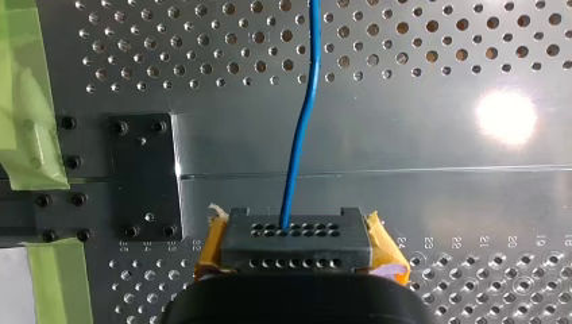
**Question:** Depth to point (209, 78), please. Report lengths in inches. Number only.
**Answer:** 11.7

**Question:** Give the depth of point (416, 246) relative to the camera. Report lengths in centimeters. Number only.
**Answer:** 30.8

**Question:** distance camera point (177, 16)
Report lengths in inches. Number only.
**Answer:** 11.5

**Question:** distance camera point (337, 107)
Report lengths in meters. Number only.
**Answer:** 0.294

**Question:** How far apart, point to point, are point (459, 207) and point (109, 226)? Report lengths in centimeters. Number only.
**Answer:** 27.1

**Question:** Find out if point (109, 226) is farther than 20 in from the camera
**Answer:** No.

